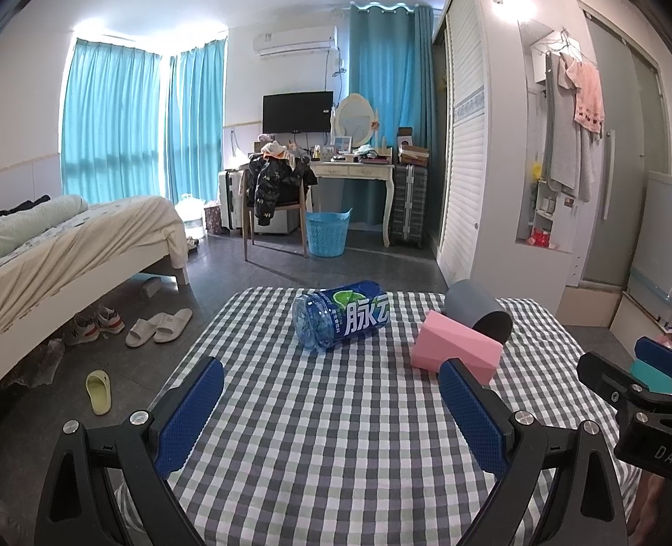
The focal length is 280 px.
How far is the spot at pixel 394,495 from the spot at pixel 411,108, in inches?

Approximately 110.7 in

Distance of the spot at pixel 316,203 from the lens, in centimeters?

Approximately 274.7 cm

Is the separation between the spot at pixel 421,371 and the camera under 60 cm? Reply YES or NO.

YES

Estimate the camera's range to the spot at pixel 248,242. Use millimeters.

Approximately 2396 mm

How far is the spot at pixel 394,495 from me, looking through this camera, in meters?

Approximately 0.161 m

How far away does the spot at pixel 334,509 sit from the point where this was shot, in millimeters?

Approximately 151 mm

